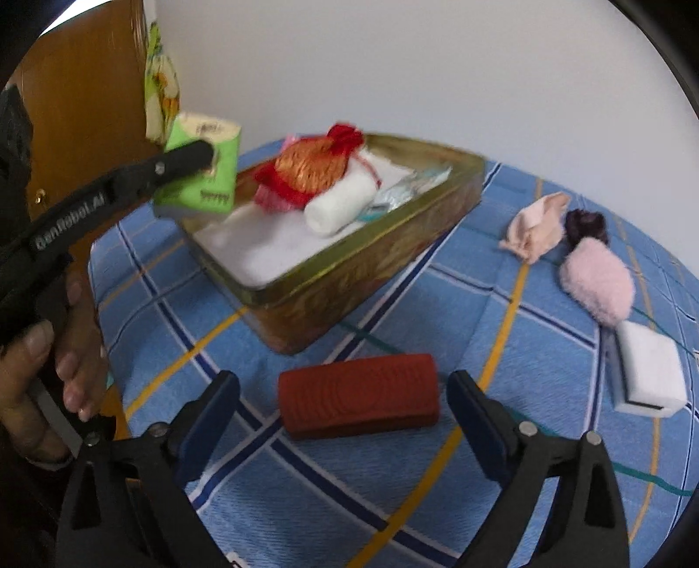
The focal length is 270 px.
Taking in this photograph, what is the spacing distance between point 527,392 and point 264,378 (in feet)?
0.561

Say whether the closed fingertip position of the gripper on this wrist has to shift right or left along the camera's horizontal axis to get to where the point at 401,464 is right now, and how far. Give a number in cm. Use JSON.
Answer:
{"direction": "right", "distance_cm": 2.9}

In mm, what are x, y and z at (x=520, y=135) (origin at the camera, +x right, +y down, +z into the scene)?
(308, -289, 334)

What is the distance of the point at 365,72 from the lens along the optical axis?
420 mm

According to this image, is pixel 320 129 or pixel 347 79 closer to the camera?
pixel 347 79

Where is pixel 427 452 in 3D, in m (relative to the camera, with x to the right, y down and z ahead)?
(0.044, 0.081, 0.124)

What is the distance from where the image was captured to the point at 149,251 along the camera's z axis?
303mm

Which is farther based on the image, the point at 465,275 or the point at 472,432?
the point at 465,275

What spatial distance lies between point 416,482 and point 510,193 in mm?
379

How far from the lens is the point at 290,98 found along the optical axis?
570mm

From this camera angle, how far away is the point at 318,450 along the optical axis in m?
0.130

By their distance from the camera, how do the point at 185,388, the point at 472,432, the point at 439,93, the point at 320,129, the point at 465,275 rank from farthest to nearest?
1. the point at 320,129
2. the point at 439,93
3. the point at 465,275
4. the point at 185,388
5. the point at 472,432

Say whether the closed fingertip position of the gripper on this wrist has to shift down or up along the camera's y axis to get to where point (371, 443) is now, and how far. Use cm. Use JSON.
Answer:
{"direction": "down", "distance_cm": 3.9}

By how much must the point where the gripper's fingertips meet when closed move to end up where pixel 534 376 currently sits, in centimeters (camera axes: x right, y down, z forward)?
(12.4, 1.4, 1.3)

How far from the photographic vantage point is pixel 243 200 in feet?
1.041

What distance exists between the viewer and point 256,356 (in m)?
0.181

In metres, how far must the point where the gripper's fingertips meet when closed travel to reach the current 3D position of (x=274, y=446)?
0.061

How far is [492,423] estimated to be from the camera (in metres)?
0.072

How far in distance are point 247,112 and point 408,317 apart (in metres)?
0.864

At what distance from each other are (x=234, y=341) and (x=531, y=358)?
0.216 metres

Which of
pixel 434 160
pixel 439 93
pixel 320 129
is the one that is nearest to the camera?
pixel 434 160

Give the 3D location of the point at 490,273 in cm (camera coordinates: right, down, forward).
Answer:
(12.6, -2.3, 21.0)

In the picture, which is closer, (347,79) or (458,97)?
(458,97)

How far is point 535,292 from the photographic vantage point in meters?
0.191

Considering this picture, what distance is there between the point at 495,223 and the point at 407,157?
15.5cm

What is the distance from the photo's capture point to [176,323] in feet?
0.695

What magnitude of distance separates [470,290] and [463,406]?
0.130m
